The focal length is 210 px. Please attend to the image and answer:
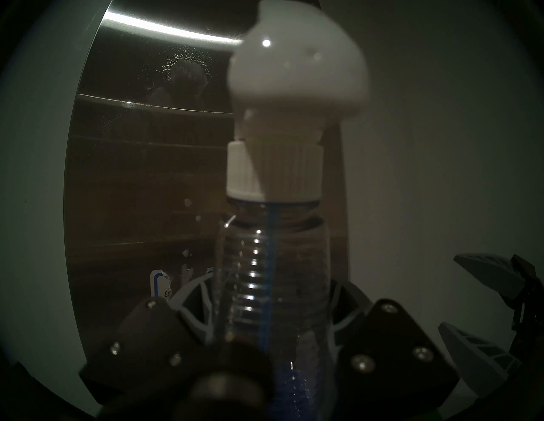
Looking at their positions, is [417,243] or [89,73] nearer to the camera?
[89,73]

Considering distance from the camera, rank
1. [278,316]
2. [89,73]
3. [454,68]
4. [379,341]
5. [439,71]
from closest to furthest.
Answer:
[379,341], [278,316], [89,73], [454,68], [439,71]

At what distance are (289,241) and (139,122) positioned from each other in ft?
0.630

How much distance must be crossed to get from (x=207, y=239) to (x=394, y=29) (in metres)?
0.651

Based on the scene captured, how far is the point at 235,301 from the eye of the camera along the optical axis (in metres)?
0.081

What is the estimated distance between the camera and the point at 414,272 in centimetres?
39.6

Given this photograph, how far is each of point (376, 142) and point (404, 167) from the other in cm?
8.9

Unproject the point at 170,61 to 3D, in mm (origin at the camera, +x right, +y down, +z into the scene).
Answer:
(-107, -158, 191)

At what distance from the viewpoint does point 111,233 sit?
168mm

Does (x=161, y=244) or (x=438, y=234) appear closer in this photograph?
(x=161, y=244)

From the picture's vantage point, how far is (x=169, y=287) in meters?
0.185

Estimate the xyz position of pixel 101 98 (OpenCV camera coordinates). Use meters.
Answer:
(-0.164, -0.110, 0.166)

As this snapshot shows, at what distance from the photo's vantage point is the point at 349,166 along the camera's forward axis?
0.342 meters

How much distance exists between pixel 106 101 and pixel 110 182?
0.080 meters

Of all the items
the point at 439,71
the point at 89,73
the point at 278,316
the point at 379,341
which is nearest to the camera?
the point at 379,341

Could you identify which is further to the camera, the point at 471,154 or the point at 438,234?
the point at 438,234

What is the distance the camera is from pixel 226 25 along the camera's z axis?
21.4cm

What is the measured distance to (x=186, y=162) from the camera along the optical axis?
195mm

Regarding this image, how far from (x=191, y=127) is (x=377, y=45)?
18.93 inches

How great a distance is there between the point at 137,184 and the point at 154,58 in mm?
136

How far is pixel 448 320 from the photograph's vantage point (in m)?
0.350

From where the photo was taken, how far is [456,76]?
319 mm

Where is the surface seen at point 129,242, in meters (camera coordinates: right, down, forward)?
(-0.129, 0.028, 0.174)
